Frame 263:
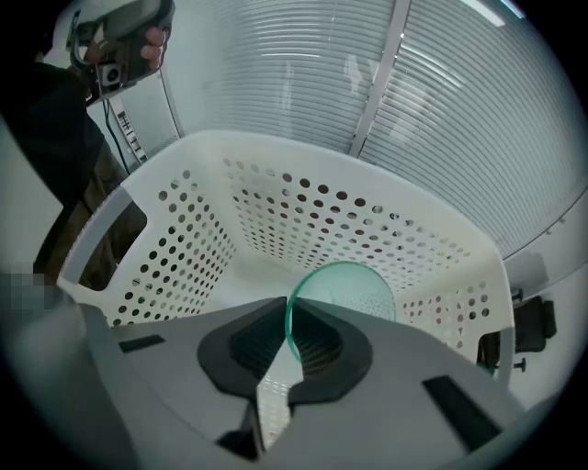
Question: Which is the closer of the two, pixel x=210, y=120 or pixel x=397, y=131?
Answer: pixel x=397, y=131

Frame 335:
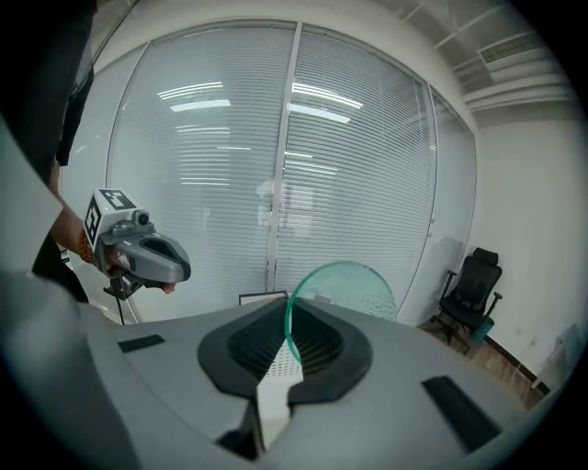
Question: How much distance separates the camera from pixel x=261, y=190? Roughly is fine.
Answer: approx. 605 mm

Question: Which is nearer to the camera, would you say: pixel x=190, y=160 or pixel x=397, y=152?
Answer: pixel x=190, y=160

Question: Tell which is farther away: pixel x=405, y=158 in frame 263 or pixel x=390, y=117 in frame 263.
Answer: pixel x=405, y=158 in frame 263

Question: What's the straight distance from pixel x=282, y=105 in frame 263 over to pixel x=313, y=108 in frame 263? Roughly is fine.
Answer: approx. 124 mm

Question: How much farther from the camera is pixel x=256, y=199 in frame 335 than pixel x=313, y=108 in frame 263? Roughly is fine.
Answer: 226 mm

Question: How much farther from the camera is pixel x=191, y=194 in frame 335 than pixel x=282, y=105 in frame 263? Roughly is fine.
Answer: 146 mm

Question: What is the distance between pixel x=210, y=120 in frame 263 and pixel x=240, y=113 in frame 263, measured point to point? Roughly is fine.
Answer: approx. 241 mm

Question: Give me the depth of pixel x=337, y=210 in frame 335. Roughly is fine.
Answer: approx. 670 mm

